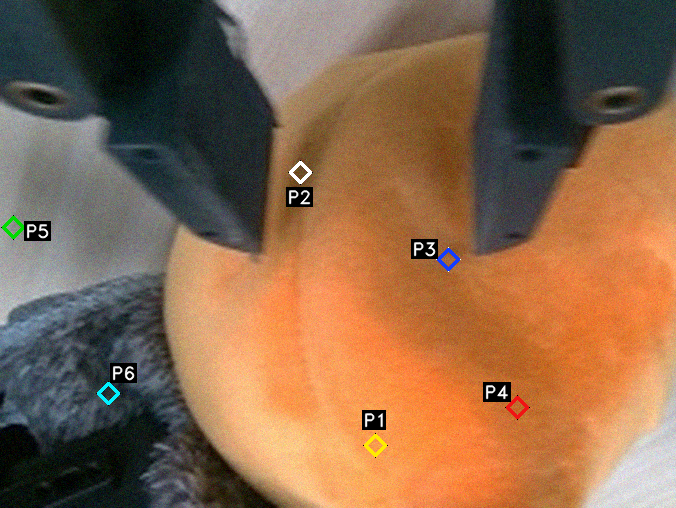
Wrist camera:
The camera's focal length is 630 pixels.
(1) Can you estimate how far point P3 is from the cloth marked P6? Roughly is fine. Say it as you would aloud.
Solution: Ten centimetres
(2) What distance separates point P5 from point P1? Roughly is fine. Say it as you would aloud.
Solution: Twenty-two centimetres
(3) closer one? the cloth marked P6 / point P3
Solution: Point P3
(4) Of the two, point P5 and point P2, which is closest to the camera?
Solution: Point P2
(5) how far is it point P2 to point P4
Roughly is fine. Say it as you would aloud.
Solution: Six centimetres
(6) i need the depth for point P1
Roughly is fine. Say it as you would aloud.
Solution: Twelve centimetres
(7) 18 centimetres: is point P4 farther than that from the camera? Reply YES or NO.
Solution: NO
